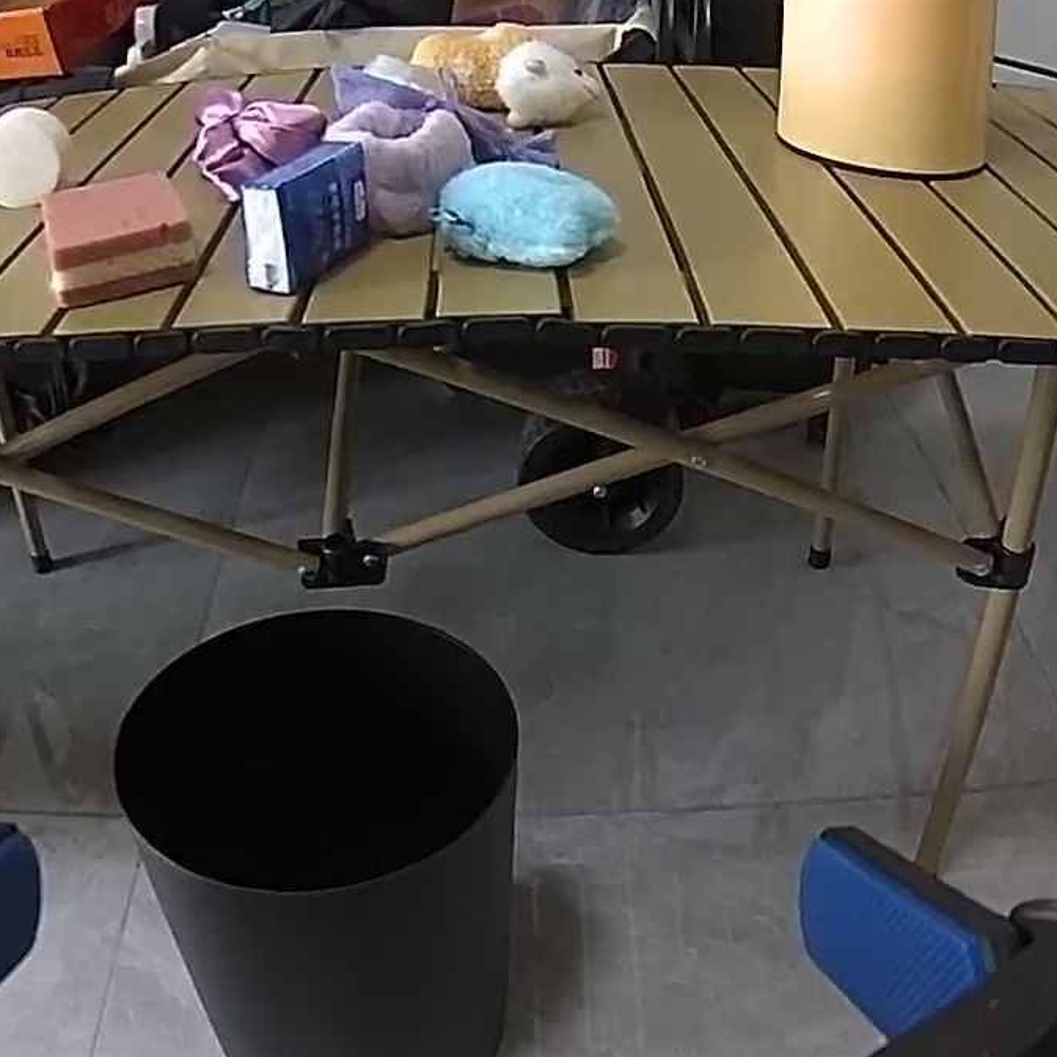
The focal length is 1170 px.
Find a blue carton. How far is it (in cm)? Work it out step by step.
Position in the image: (303, 217)
Endpoints: (299, 157), (309, 284)
Size in the image = sqrt((309 - 299)^2 + (284 - 157)^2) = 127 px
True size: about 6.1 cm
Depth = focal length * true size / size in the image = 1170 * 6.1 / 127 = 56.2 cm
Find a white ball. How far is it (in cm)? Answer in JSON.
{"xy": [14, 160], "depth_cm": 67.7}
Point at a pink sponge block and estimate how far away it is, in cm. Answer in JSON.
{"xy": [120, 237], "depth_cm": 53.9}
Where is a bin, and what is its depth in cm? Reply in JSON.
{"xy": [321, 770], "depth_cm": 76.3}
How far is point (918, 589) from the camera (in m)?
1.12
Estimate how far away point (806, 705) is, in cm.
100.5
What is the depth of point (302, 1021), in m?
0.61
